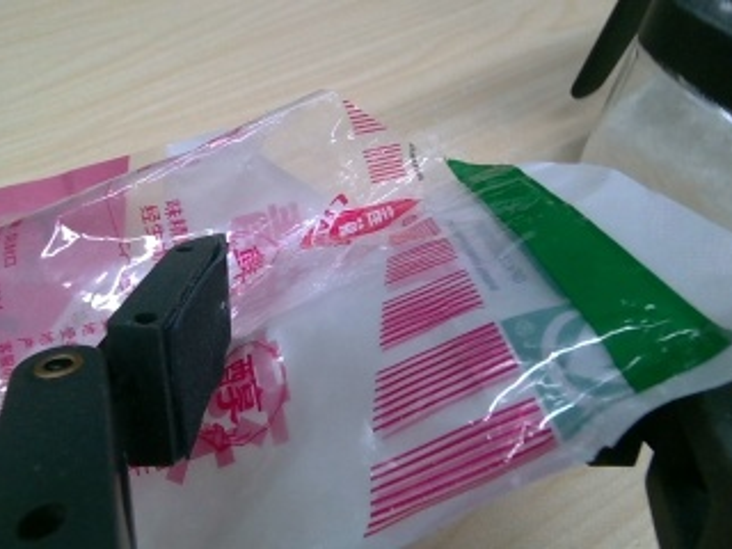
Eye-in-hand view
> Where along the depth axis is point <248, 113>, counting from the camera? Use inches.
9.3 inches
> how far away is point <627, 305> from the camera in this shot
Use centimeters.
7.7 centimeters
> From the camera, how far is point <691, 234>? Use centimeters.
8.6 centimeters
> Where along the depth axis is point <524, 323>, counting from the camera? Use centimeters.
8.0 centimeters
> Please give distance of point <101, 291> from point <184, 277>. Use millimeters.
69 millimeters
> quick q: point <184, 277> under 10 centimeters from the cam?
yep
